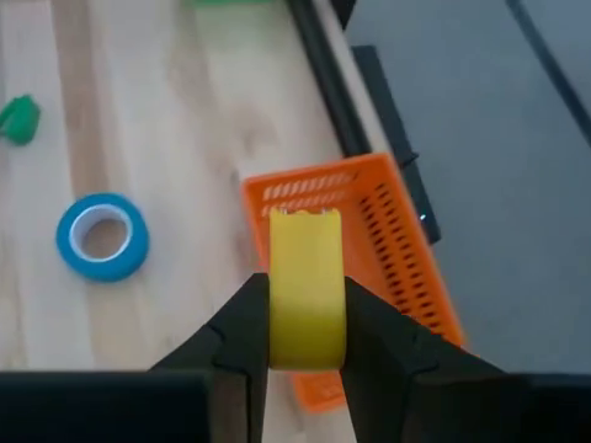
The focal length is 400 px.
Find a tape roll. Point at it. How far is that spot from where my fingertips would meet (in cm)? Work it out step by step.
Where the fingertips would meet: pixel (302, 291), depth ≈ 10.9 cm
Tape roll: pixel (97, 208), depth ≈ 28.8 cm
Forward = object depth − fingertip depth = 28.8 − 10.9 = 17.9 cm
Right of the fingertips ≈ -13.0 cm
Down from the fingertips ≈ -2.9 cm
Straight-line distance = √(forward² + right² + down²) = √(17.9² + (-13.0)² + (-2.9)²) = 22.3 cm
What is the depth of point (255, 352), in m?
0.07
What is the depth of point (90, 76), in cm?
35.3
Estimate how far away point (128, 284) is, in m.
0.30
